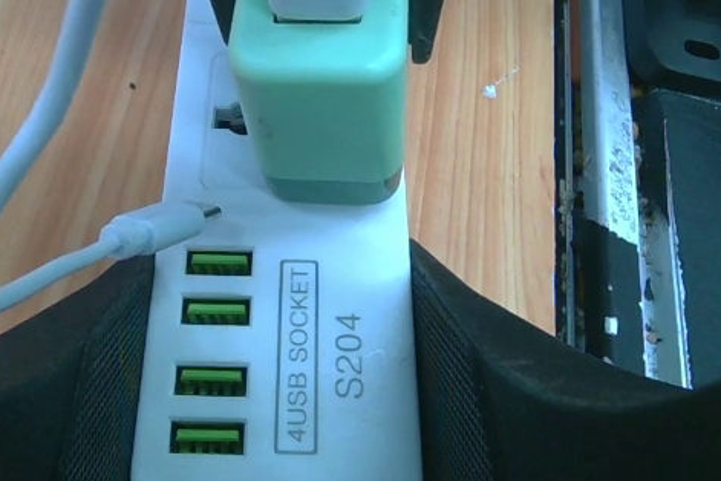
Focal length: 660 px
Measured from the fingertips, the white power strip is 50 mm away.
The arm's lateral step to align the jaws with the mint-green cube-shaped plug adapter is 5 mm right.
